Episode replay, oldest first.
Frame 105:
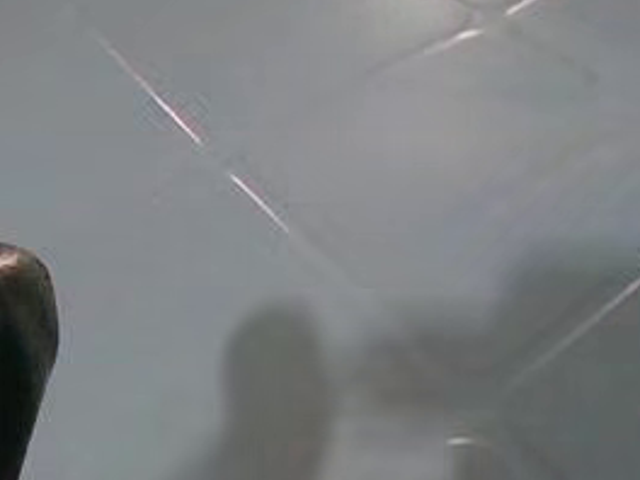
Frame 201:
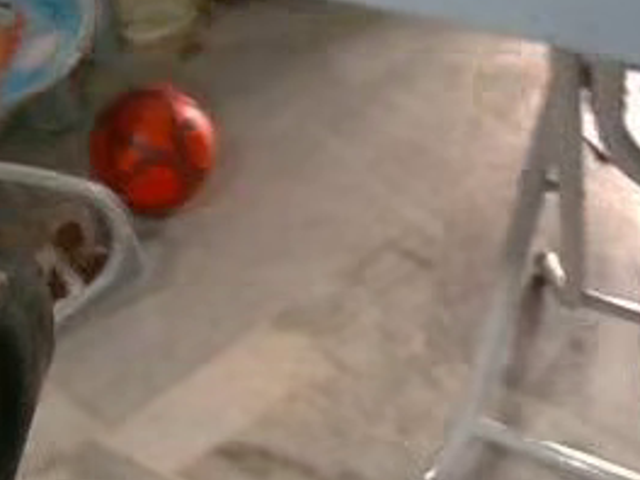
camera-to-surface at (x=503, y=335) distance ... 93.7 centimeters
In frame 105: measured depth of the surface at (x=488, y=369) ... 20.3 centimeters
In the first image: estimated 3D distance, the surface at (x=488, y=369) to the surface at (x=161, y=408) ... 6.7 centimeters
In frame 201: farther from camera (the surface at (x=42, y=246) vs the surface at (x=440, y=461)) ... the surface at (x=42, y=246)
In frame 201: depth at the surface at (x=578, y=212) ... 97.6 centimeters
